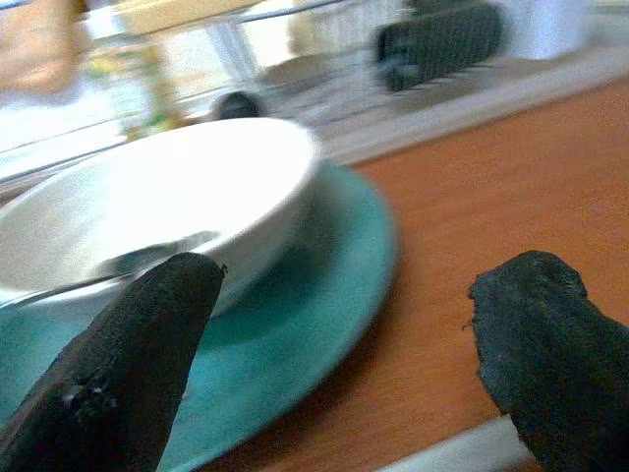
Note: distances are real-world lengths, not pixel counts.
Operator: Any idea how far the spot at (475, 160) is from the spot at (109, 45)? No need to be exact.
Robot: 38 cm
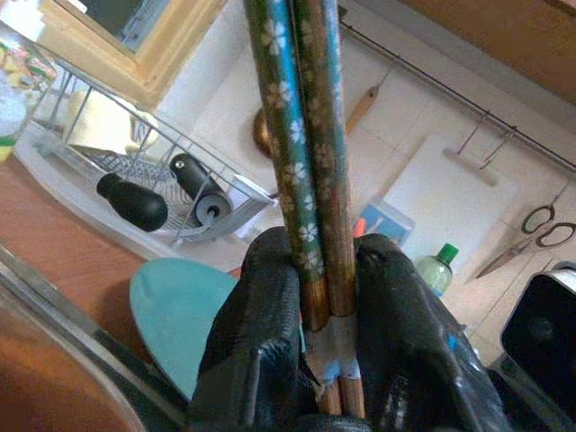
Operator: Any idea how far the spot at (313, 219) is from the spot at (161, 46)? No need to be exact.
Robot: 72 cm
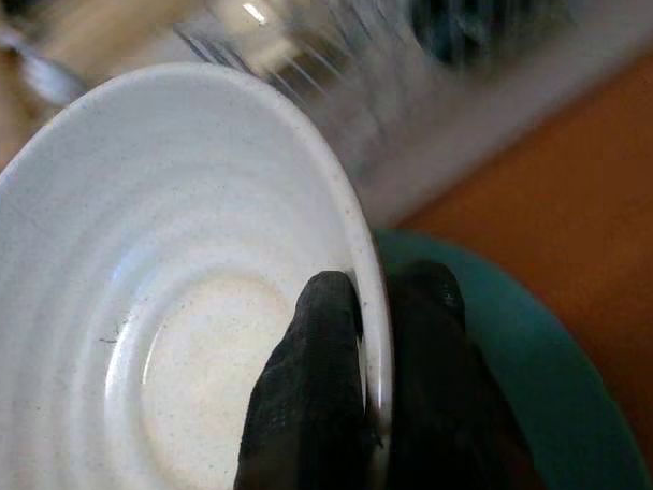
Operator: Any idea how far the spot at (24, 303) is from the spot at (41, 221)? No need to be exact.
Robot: 3 cm
